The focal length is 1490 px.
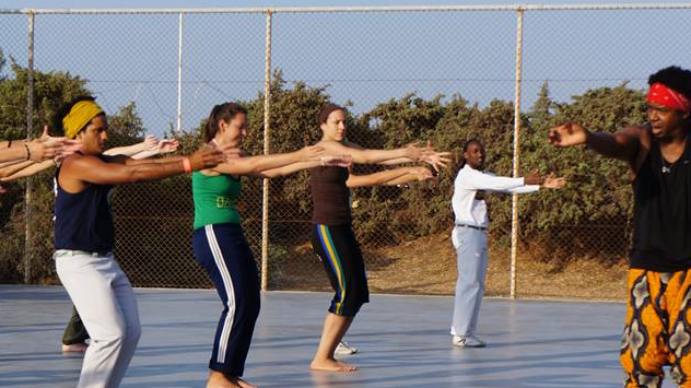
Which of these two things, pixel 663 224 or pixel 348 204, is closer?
pixel 663 224

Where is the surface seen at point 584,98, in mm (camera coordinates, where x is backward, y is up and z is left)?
(-22163, 1401, -3519)

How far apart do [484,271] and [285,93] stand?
8.93 meters

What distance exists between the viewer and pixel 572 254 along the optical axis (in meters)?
22.4

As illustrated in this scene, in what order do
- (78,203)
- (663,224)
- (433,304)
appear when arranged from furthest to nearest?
(433,304)
(78,203)
(663,224)

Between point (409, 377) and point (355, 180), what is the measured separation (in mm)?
1586

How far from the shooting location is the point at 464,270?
12255 millimetres

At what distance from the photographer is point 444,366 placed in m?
10.7

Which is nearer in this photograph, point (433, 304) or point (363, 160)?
point (363, 160)

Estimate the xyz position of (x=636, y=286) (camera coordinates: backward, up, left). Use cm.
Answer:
(-665, -41, -129)

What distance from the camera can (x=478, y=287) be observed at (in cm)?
1223

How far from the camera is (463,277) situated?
12.2 m

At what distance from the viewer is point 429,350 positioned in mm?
11873

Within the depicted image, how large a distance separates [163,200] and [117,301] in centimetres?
1275

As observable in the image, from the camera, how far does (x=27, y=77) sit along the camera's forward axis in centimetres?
1937

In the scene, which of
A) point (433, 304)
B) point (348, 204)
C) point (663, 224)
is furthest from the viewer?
point (433, 304)

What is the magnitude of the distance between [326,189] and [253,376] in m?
1.42

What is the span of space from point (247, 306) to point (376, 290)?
13.1 meters

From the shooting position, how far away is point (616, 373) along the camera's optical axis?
10454mm

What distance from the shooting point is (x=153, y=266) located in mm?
20082

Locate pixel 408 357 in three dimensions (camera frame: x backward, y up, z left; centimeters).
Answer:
(-1130, -124, -48)

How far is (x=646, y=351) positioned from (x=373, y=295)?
39.0 ft
